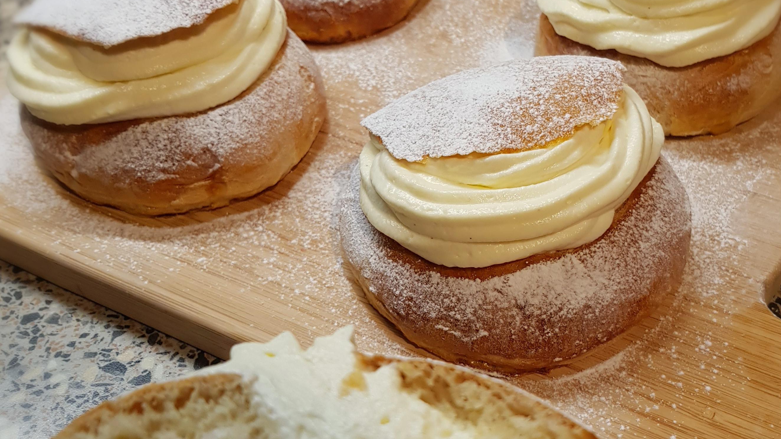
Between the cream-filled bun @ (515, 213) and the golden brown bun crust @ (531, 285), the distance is 0.020m.
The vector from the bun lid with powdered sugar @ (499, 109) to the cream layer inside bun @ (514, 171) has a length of 0.020m.
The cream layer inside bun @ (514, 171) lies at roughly 0.344m from the camera.
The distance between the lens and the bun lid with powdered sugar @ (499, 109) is 0.355m.
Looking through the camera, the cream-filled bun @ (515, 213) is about 0.340m away.
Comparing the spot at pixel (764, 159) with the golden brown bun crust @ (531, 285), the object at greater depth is the spot at pixel (764, 159).
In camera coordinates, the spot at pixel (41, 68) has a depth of 0.396m.
